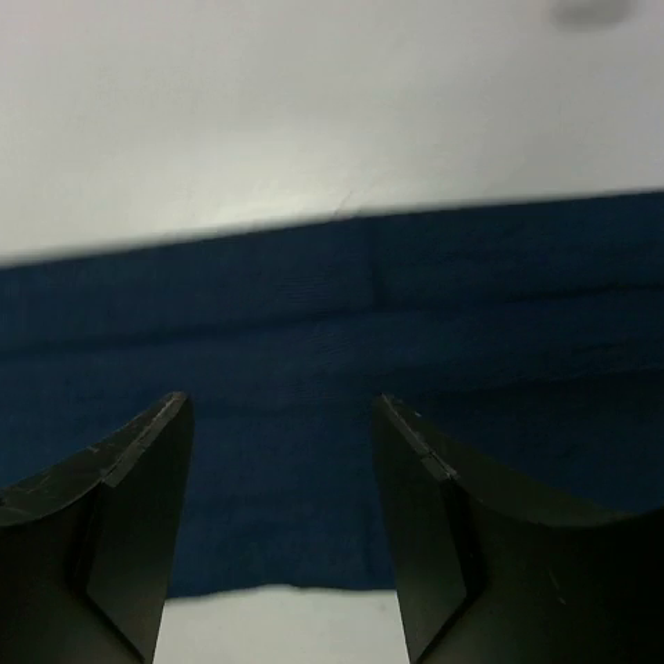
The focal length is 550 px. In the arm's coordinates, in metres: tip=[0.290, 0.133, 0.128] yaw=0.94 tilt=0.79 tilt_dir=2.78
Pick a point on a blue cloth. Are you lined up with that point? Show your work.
Blue cloth: pixel (555, 331)
Going straight down, the gripper lands at: (349, 348)
Offset right in the image ≈ 0.092 m
Offset up in the image ≈ 0.010 m
Image right, in the arm's axes = (cos(yaw), sin(yaw)) = (cos(0.94), sin(0.94)) = (0.590, 0.808)
Image up, in the arm's axes = (-sin(yaw), cos(yaw)) = (-0.808, 0.590)
Move = offset right · image right + offset up · image up = 0.092 · (0.590, 0.808) + 0.010 · (-0.808, 0.590) = (0.046, 0.080) m
Target = tip + move = (0.290, 0.133) + (0.046, 0.080) = (0.336, 0.213) m
Distance to move = √(0.046² + 0.080²) = 0.092 m
Lined up (within 0.02 m)? 0.092 ≥ 0.02, so no
